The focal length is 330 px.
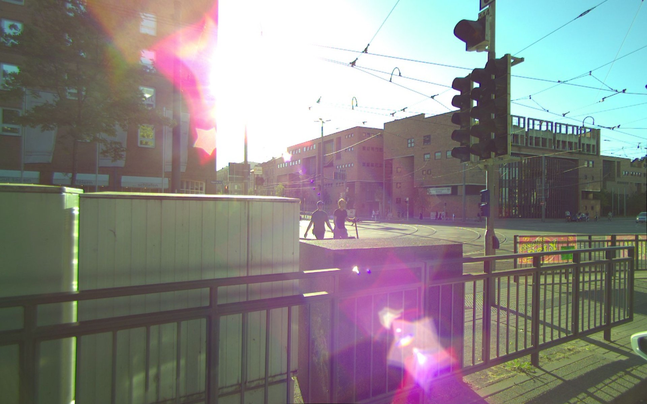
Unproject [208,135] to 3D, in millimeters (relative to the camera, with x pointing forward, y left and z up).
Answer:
(27415, 9688, 5459)

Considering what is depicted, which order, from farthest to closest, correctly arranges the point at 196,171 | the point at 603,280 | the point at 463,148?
the point at 196,171, the point at 603,280, the point at 463,148

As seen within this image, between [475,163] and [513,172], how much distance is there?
69.1 m

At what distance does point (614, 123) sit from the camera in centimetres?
1549

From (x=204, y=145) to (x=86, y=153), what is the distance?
797 centimetres

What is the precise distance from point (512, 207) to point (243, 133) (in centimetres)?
5562

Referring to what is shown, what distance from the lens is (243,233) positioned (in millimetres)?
20935

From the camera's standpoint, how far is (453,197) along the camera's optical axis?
63.7 meters

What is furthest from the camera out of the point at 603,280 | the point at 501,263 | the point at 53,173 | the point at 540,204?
the point at 540,204

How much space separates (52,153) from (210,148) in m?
10.3

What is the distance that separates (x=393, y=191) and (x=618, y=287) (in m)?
69.4

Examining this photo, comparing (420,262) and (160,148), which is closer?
(420,262)

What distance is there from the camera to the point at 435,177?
66740 mm

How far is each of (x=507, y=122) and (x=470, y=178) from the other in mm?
62687

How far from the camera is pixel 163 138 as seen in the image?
21.6 metres

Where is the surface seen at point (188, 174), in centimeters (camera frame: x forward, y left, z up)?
(2669, 1103, 228)

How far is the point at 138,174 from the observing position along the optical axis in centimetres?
2494

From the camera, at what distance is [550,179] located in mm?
66114

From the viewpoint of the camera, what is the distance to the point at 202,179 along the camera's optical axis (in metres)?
29.6

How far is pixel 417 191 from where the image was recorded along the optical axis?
6234 cm

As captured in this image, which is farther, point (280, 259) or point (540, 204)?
point (540, 204)

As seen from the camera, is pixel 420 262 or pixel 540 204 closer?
pixel 420 262

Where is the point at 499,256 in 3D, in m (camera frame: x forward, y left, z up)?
(10.91, -5.71, -1.65)
